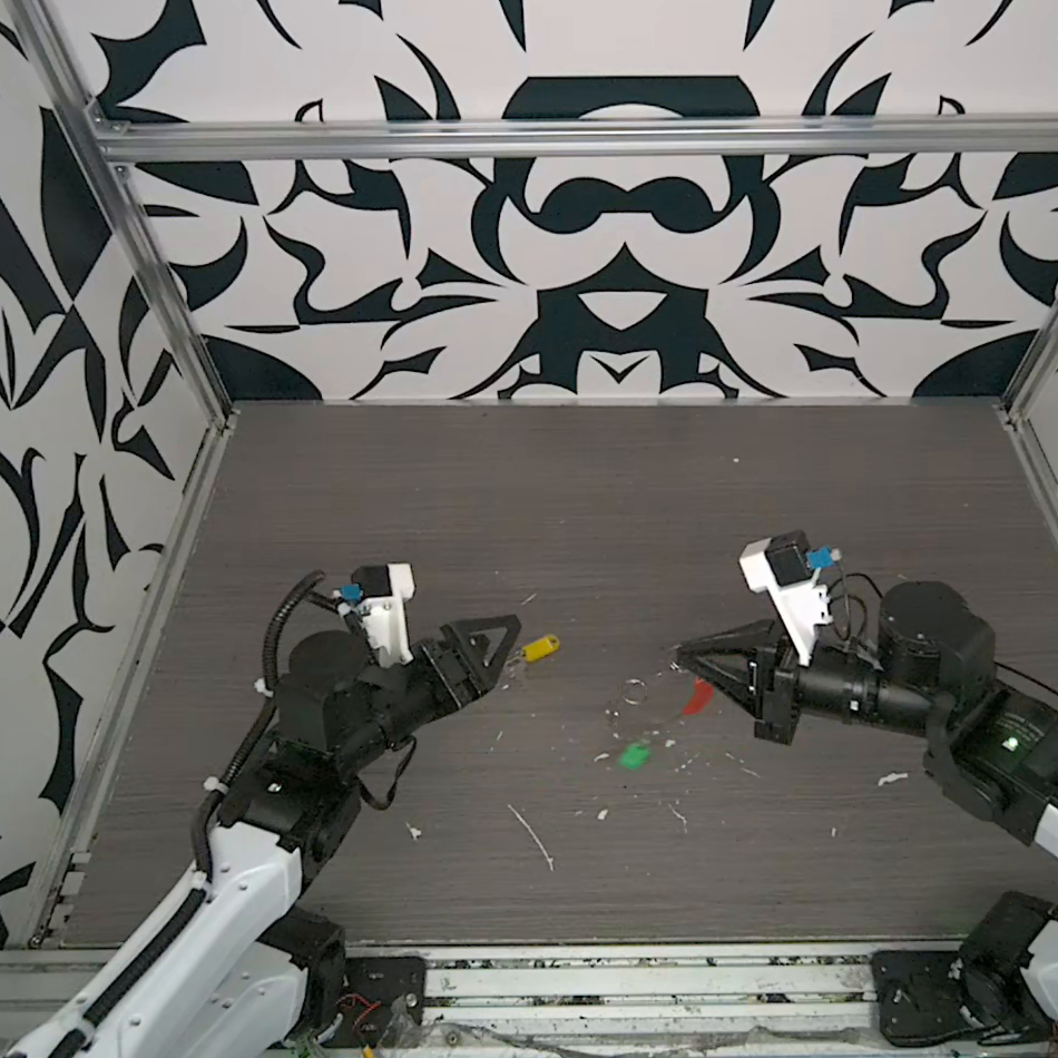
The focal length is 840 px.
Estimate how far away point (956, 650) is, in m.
0.532
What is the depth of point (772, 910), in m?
0.804
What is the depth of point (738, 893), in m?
0.819
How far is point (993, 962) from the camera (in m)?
0.657
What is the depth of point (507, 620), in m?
0.760
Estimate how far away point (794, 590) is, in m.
0.609
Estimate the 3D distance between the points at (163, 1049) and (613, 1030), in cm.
40.4
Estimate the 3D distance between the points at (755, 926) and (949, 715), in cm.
36.8
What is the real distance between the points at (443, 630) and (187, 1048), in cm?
32.5
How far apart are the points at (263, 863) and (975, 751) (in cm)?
46.8
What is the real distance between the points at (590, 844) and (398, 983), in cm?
21.5
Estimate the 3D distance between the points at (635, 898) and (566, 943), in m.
0.076
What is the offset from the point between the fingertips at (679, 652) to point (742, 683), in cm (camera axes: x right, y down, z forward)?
4.8, 2.3, -1.2
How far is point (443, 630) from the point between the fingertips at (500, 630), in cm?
8.9
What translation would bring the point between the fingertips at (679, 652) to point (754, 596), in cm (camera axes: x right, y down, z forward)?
4.8, -5.3, -6.2
